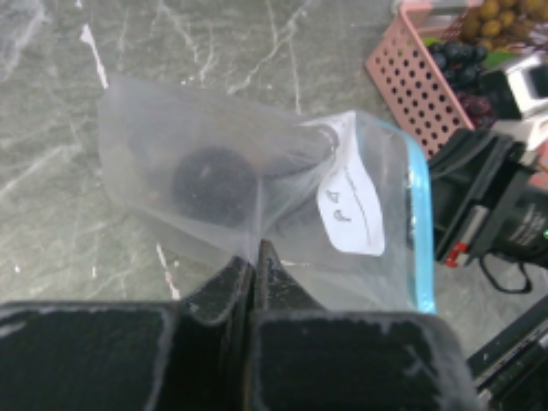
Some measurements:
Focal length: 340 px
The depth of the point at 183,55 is 33.6 cm.
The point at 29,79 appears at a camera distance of 27.0 cm.
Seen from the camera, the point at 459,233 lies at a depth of 23.6 cm.
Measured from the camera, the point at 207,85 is 33.5 cm away.
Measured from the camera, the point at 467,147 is 23.8 cm away.
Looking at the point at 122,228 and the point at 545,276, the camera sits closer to the point at 122,228.
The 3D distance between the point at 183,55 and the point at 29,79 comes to 13.6 cm.
